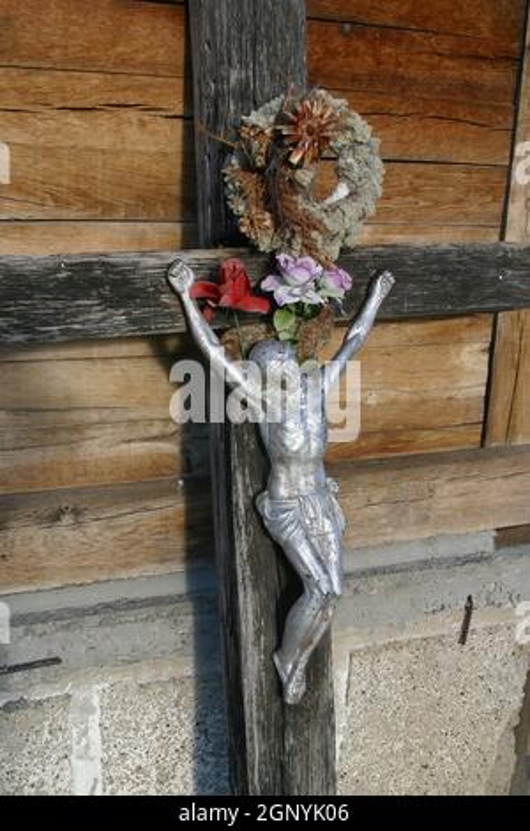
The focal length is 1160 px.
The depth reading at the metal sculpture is 1.57 meters.
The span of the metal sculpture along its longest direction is 0.61 meters.
